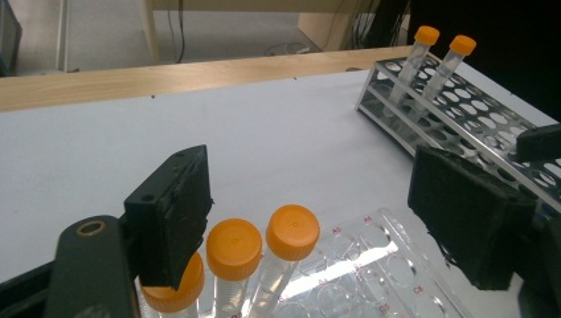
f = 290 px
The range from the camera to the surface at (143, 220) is 0.064 meters.
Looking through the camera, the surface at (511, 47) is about 1.011 meters away.
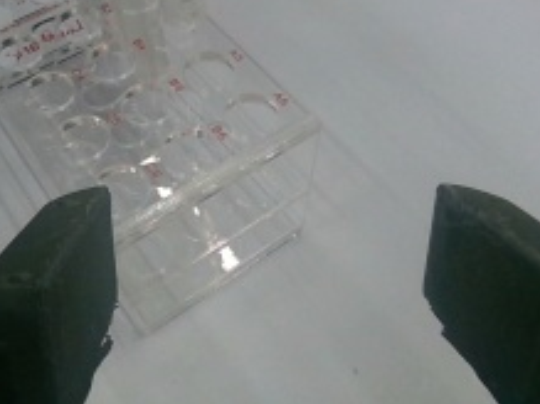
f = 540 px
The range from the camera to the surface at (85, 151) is 0.164 meters.
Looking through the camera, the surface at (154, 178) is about 0.157 meters away.
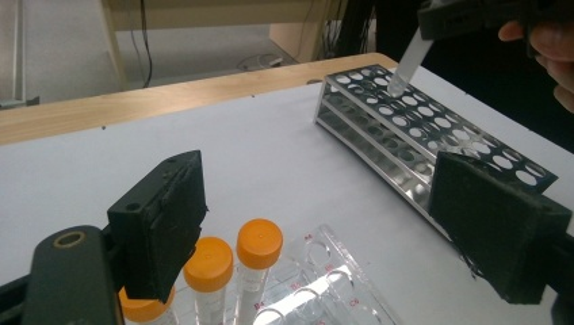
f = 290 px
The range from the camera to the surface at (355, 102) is 0.339 meters.
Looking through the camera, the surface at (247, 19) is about 1.568 meters away.
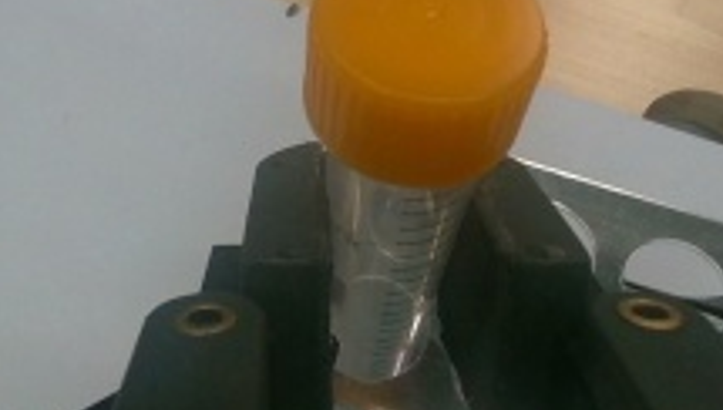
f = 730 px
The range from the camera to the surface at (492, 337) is 0.076 meters.
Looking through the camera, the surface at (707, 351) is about 0.068 meters away.
